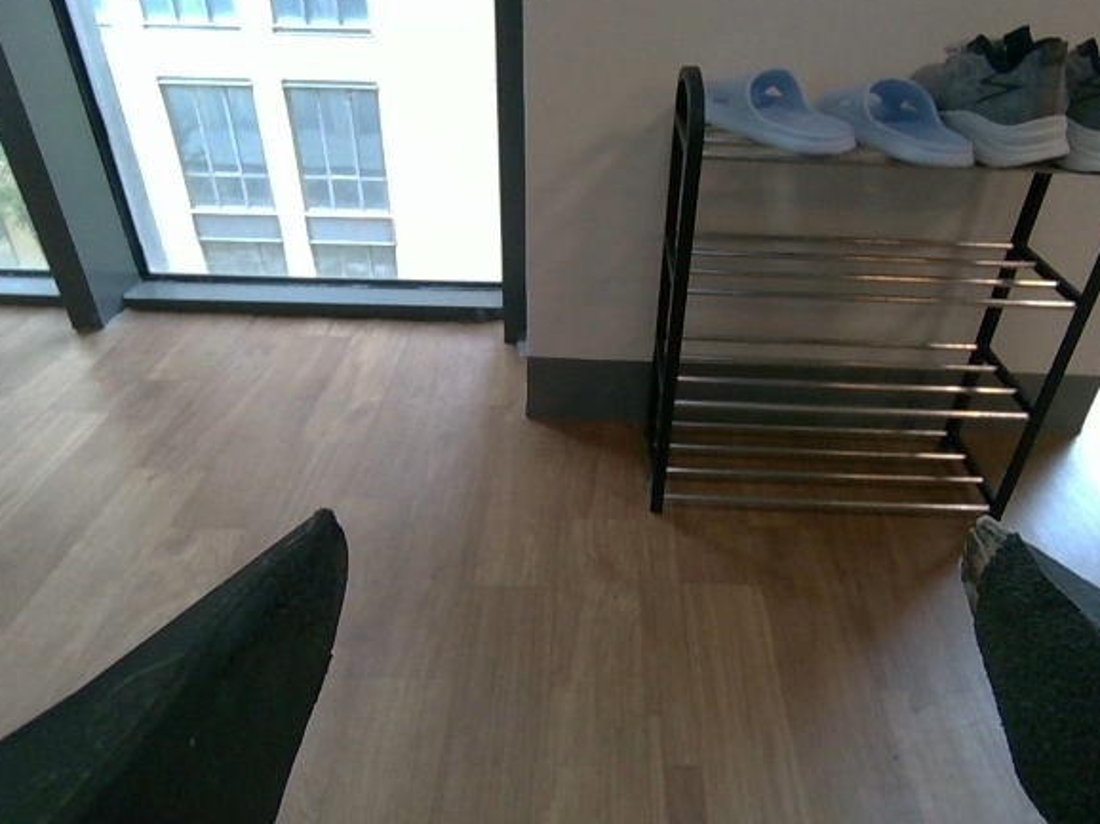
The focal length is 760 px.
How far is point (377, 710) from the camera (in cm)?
75.8
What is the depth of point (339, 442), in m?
1.140
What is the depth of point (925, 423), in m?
1.195
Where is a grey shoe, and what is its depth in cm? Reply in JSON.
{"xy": [996, 90], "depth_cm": 78.3}
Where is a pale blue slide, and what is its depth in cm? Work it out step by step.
Location: (891, 115)
Edges: (839, 91), (971, 148)
Apparent size = √((971 - 839)² + (148 - 91)²) = 144 px
True size ≈ 16.1 cm
Depth = focal length · true size / apparent size = 760 · 16.1 / 144 = 85.0 cm
